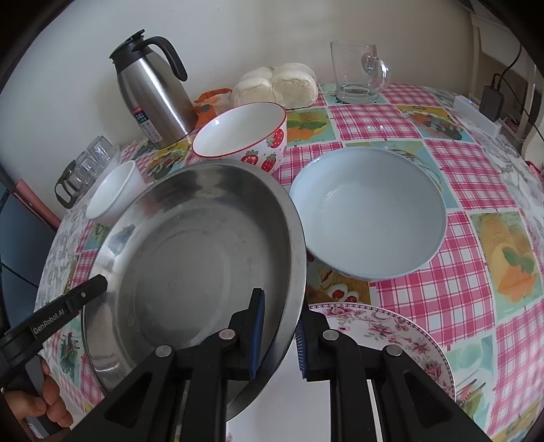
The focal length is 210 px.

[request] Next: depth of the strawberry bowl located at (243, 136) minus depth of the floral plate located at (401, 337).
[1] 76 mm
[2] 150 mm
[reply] 2
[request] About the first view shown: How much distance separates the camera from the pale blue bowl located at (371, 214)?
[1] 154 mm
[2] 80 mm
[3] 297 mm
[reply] 1
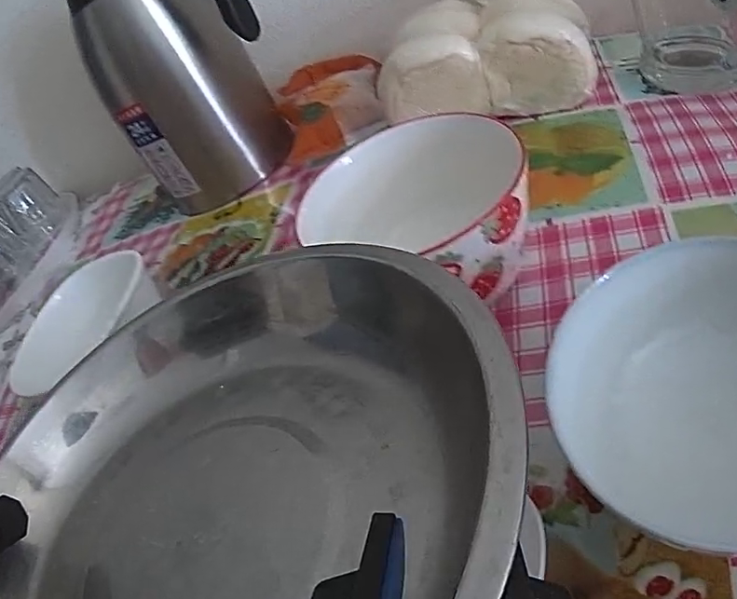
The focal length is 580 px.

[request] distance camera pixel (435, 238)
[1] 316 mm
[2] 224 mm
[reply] 1
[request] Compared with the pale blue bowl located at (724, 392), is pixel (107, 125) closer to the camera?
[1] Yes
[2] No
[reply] 2
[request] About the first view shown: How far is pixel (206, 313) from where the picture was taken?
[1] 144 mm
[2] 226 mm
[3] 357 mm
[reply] 1
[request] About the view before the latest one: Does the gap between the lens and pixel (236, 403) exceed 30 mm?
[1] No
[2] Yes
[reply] 2
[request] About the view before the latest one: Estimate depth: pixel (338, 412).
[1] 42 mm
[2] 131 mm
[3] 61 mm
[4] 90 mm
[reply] 1
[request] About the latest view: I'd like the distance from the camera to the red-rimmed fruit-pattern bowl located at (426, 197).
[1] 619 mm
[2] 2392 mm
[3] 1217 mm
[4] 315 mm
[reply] 4
